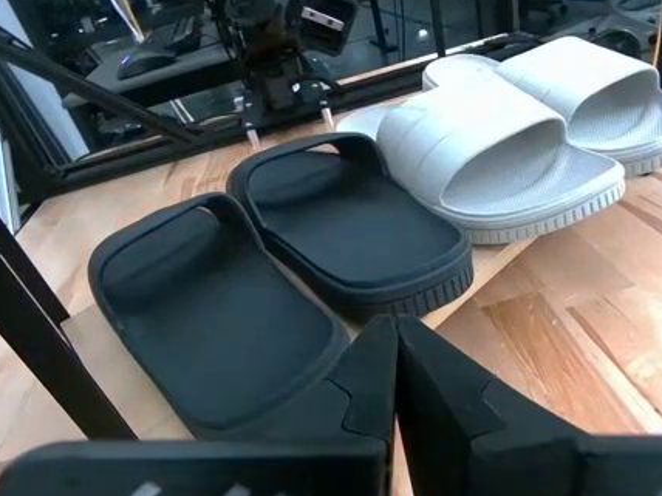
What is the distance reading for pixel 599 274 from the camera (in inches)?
12.20

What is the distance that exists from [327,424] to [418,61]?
83.8 cm

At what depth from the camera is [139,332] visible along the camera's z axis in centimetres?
25.6

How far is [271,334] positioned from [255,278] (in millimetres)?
51

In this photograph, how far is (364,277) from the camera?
23.8 cm

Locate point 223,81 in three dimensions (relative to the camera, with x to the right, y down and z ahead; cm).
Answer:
(-22.5, -35.1, 106.0)

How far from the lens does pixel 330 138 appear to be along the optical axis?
1.093 ft

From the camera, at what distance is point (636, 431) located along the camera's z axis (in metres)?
0.220

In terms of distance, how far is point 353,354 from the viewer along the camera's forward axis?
0.270 ft

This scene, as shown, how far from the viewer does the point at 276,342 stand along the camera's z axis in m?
0.222

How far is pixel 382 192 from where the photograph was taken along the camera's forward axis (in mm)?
318

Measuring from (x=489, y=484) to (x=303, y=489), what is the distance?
27 millimetres

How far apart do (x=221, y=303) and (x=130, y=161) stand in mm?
535

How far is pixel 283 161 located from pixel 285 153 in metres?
0.030

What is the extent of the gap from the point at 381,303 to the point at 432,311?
0.025m

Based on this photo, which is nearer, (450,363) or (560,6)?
(450,363)

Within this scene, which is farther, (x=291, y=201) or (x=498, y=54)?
(x=498, y=54)

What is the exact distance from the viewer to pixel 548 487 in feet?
0.130

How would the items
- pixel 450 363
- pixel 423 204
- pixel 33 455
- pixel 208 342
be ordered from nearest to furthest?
pixel 33 455
pixel 450 363
pixel 208 342
pixel 423 204

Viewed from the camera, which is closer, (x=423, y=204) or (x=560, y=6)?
(x=423, y=204)

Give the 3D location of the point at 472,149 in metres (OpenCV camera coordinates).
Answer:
(0.081, -0.057, 0.284)

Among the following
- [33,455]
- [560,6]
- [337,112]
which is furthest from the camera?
[560,6]

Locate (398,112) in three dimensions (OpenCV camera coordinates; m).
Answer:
(0.044, -0.088, 0.323)
